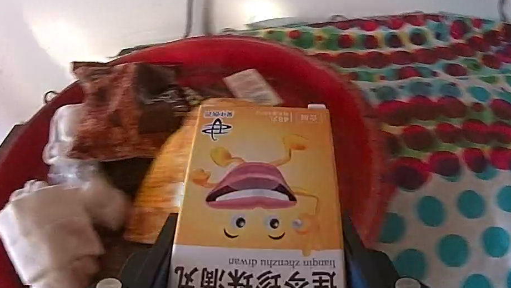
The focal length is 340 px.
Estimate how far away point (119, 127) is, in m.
0.235
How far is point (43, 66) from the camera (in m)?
0.508
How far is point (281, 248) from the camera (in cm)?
9.2
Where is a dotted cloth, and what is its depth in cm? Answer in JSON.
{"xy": [484, 217], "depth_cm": 19.4}
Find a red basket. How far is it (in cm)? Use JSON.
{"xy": [298, 77], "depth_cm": 31.2}
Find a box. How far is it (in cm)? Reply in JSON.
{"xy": [255, 278], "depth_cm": 8.6}
